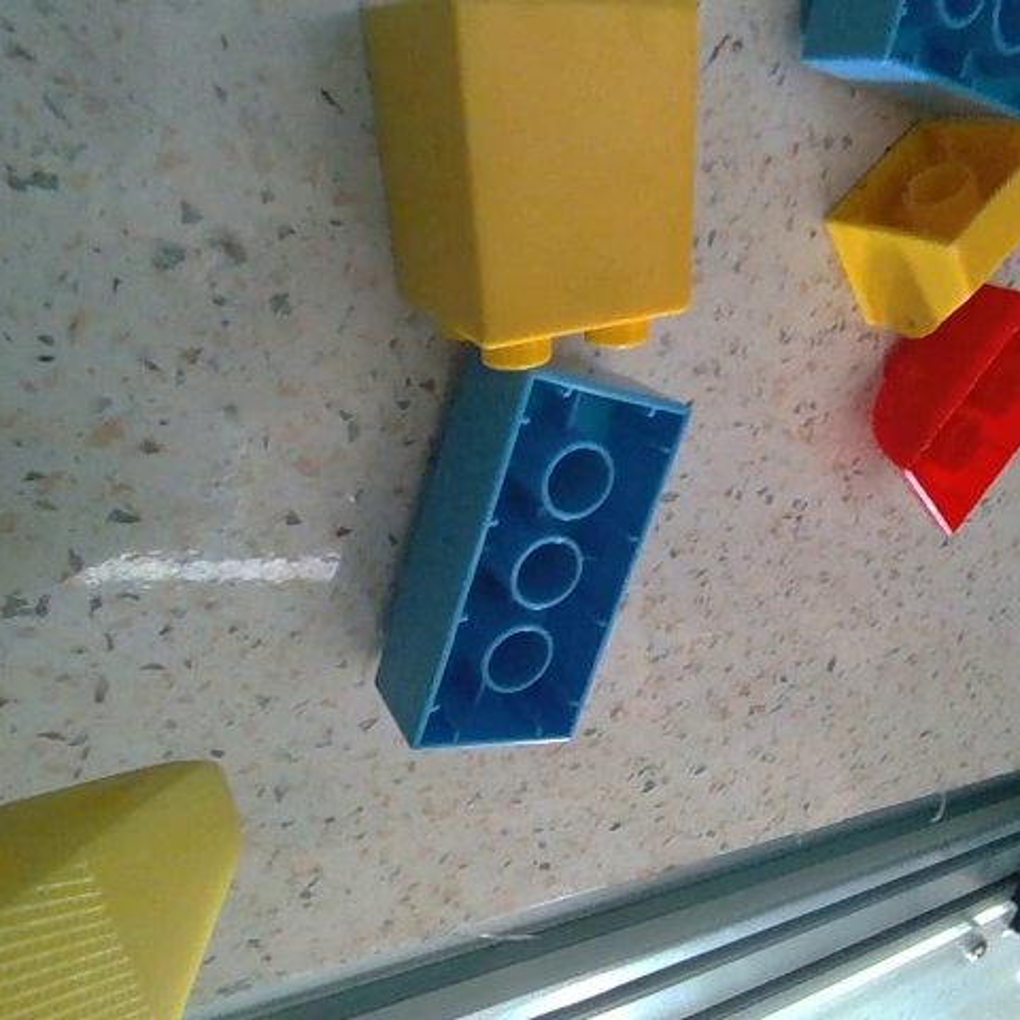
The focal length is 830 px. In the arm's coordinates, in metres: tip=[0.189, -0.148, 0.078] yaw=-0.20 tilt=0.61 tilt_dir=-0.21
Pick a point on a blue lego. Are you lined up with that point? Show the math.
Blue lego: pixel (540, 494)
Where the gripper would land if lowered vertically: (457, 606)
Error right in the picture ≈ 0.014 m
Error up in the picture ≈ 0.017 m
Picture right, in the arm's axes = (cos(yaw), sin(yaw)) = (cos(-0.20), sin(-0.20)) = (0.980, -0.199)
Picture up, in the arm's axes = (-sin(yaw), cos(yaw)) = (0.199, 0.980)
Move = error right · picture right + error up · picture up = 0.014 · (0.980, -0.199) + 0.017 · (0.199, 0.980) = (0.017, 0.014) m
Goal = tip + move = (0.189, -0.148) + (0.017, 0.014) = (0.206, -0.134) m
Distance to move = √(0.017² + 0.014²) = 0.022 m
Lined up (within 0.02 m)? 0.022 ≥ 0.02, so no
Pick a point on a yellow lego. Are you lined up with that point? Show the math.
Yellow lego: pixel (536, 117)
Where the gripper would land if lowered vertically: (457, 606)
Error right in the picture ≈ 0.011 m
Error up in the picture ≈ 0.070 m
Picture right, in the arm's axes = (cos(yaw), sin(yaw)) = (cos(-0.20), sin(-0.20)) = (0.980, -0.199)
Picture up, in the arm's axes = (-sin(yaw), cos(yaw)) = (0.199, 0.980)
Move = error right · picture right + error up · picture up = 0.011 · (0.980, -0.199) + 0.070 · (0.199, 0.980) = (0.025, 0.066) m
Goal = tip + move = (0.189, -0.148) + (0.025, 0.066) = (0.214, -0.082) m
Distance to move = √(0.025² + 0.066²) = 0.071 m
Lined up (within 0.02 m)? 0.071 ≥ 0.02, so no
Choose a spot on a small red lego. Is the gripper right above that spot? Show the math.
Small red lego: pixel (972, 387)
Where the gripper would land if lowered vertically: (457, 606)
Error right in the picture ≈ 0.114 m
Error up in the picture ≈ 0.016 m
Picture right, in the arm's axes = (cos(yaw), sin(yaw)) = (cos(-0.20), sin(-0.20)) = (0.980, -0.199)
Picture up, in the arm's axes = (-sin(yaw), cos(yaw)) = (0.199, 0.980)
Move = error right · picture right + error up · picture up = 0.114 · (0.980, -0.199) + 0.016 · (0.199, 0.980) = (0.115, -0.007) m
Goal = tip + move = (0.189, -0.148) + (0.115, -0.007) = (0.304, -0.155) m
Distance to move = √(0.115² + (-0.007)²) = 0.115 m
Lined up (within 0.02 m)? 0.115 ≥ 0.02, so no
